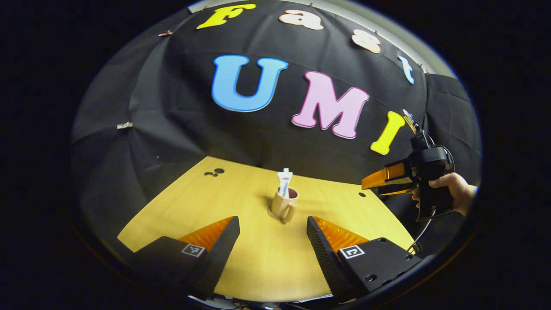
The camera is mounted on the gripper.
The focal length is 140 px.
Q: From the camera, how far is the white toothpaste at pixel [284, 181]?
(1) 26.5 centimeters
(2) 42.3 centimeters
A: (2) 42.3 centimeters
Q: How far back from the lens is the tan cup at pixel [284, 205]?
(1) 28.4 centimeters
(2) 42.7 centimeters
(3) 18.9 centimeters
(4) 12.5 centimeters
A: (2) 42.7 centimeters
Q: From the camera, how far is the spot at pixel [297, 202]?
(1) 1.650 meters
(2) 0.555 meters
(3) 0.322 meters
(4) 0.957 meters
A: (2) 0.555 meters
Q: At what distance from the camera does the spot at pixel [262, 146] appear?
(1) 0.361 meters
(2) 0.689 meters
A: (2) 0.689 meters
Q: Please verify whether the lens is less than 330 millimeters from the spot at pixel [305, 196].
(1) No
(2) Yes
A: (1) No
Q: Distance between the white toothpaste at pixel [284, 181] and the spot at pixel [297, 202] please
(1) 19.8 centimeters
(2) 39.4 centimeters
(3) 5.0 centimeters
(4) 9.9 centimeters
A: (1) 19.8 centimeters
